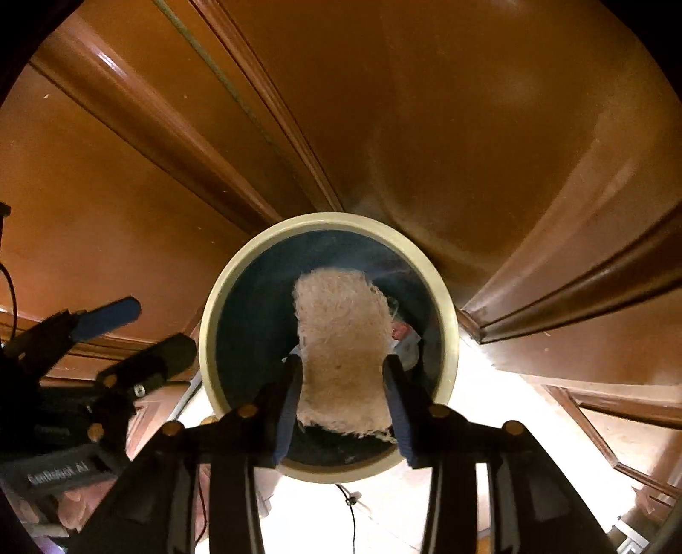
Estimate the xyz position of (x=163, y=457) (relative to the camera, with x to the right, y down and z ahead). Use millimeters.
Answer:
(-50, 46, 48)

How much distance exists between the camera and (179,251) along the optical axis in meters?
0.251

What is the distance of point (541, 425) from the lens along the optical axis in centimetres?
29.7

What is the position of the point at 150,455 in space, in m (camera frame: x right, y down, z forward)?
(-0.054, 0.046, 0.047)

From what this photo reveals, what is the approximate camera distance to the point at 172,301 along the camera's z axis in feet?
0.933

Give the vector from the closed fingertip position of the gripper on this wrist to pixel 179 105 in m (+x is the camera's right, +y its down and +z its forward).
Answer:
(-0.133, -0.188, 0.010)

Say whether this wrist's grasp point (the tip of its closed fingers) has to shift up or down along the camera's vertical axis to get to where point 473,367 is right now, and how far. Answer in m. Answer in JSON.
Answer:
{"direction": "down", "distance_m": 0.082}

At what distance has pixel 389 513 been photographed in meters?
0.324

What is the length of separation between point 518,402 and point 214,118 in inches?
21.35

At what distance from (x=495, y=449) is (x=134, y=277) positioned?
318 millimetres

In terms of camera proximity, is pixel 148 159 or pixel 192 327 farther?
pixel 192 327

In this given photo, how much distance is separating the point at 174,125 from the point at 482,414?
1.738 feet

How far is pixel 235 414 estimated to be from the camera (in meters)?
0.075

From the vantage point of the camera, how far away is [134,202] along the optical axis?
168 mm

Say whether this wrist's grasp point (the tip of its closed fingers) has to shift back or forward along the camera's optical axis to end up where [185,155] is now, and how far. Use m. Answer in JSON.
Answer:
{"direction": "forward", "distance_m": 0.052}

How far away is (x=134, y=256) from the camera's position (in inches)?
7.95

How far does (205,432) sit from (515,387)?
43.1 centimetres

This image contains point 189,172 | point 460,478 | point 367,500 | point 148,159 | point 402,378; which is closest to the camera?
point 460,478

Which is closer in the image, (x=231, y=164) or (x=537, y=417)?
(x=231, y=164)

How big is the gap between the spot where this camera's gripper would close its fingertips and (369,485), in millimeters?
365

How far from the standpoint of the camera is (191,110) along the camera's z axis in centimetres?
15.1

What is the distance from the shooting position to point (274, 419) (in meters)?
0.078

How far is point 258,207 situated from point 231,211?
0.039m

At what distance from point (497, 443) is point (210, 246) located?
319 millimetres

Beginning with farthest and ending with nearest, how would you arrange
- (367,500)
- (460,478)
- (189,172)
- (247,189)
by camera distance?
(367,500) → (247,189) → (189,172) → (460,478)

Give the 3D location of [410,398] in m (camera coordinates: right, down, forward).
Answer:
(0.025, 0.039, 0.087)

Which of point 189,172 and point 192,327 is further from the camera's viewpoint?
point 192,327
